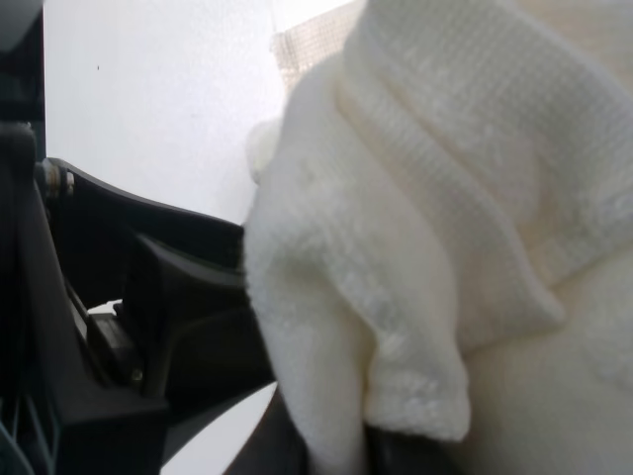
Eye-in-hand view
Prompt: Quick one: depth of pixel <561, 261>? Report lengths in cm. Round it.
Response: Roughly 11 cm.

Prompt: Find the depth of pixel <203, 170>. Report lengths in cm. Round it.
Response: Roughly 25 cm.

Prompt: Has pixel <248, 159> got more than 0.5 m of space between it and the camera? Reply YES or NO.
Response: NO.

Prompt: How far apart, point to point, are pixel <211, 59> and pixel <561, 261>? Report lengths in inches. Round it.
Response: Roughly 7 in.

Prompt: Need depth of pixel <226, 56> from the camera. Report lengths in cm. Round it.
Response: Roughly 22 cm.

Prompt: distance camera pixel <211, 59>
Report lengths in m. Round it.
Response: Roughly 0.23 m.

